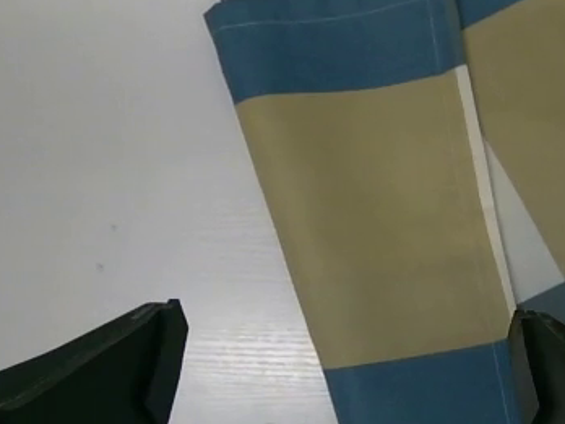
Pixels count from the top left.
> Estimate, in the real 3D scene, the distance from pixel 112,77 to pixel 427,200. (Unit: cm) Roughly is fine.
about 28 cm
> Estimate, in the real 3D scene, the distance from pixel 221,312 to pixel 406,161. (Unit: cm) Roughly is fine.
about 17 cm
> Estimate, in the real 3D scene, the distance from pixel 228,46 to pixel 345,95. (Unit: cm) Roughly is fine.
about 10 cm
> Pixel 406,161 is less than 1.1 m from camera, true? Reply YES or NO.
YES
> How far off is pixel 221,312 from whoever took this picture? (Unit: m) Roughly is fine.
about 0.48 m
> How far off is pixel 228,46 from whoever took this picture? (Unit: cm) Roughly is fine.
about 50 cm
